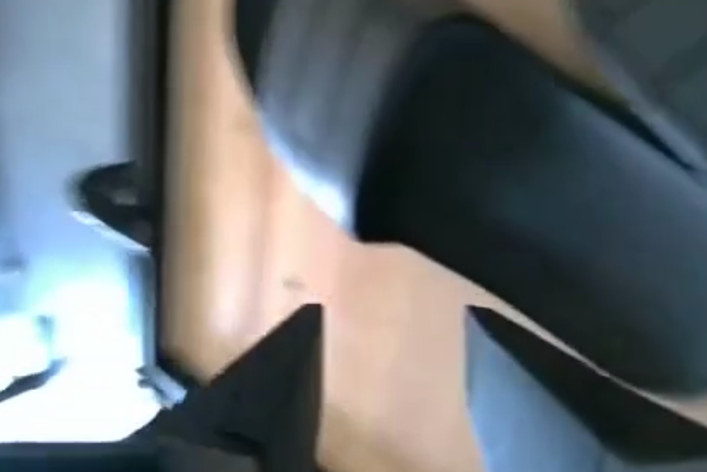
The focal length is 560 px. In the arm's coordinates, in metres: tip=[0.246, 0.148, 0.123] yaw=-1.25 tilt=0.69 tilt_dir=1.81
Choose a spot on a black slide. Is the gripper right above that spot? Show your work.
Black slide: at (574, 217)
Going straight down, the gripper lands at: (608, 206)
Gap right in the image: about -0.012 m
Gap up in the image: about -0.007 m
Image right, in the arm's axes = (cos(yaw), sin(yaw)) = (cos(-1.25), sin(-1.25)) = (0.315, -0.949)
Image up, in the arm's axes = (-sin(yaw), cos(yaw)) = (0.949, 0.315)
Move = gap right * image right + gap up * image up = -0.012 * (0.315, -0.949) + (-0.007) * (0.949, 0.315) = (-0.010, 0.009) m
Goal = tip + move = (0.246, 0.148) + (-0.010, 0.009) = (0.236, 0.157) m
Distance to move = sqrt((-0.010)^2 + 0.009^2) = 0.013 m
Lined up (within 0.02 m)? 0.013 < 0.02, so yes
